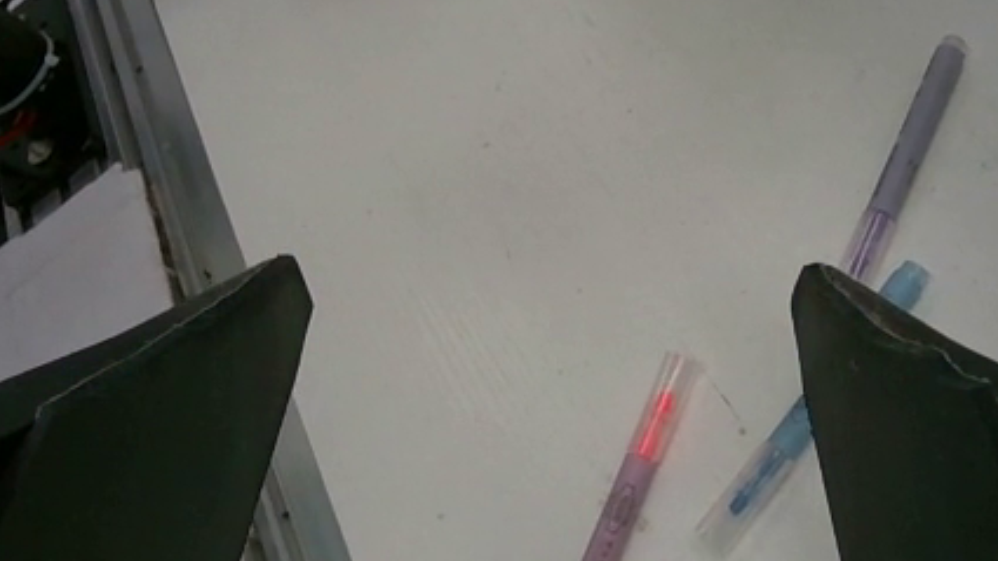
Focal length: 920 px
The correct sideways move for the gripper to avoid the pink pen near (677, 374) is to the left.
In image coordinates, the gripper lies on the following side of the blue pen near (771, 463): left.
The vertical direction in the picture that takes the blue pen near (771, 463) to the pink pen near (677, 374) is up.
